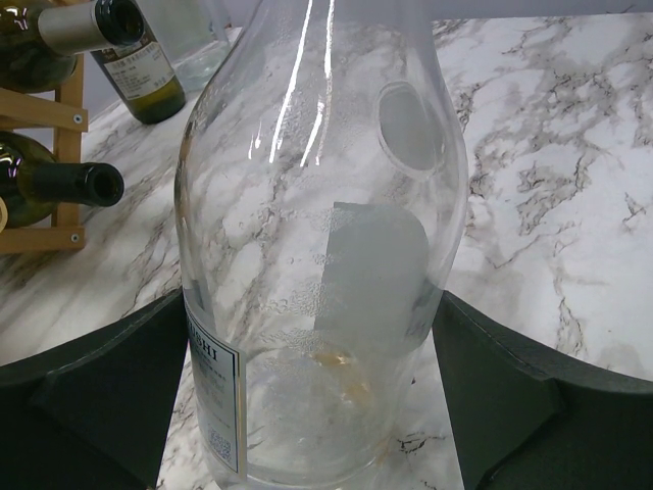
Operator: So in this frame, is the gripper off to the left or the right of the wine rack located at [23, 111]?
Robot: right
Operator: right or left: to end up in the horizontal centre of the frame, which way does the dark-necked bottle located at [35, 183] move?
Robot: right
Operator: After a forward step of 0.1 m, would the gripper's fingertips sit beyond the wine rack located at [23, 111]? (Y/N)
Robot: N
